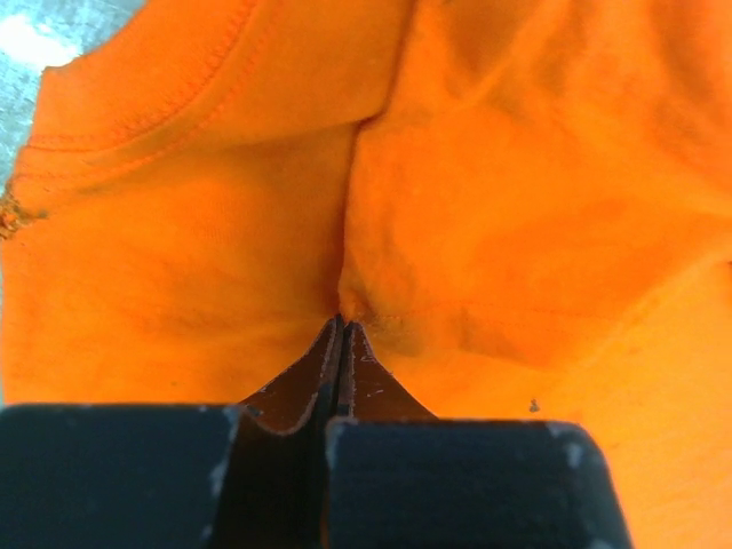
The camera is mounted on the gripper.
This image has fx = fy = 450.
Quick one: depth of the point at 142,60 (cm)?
9.6
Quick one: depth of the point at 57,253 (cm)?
11.9
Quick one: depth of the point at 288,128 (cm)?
11.2
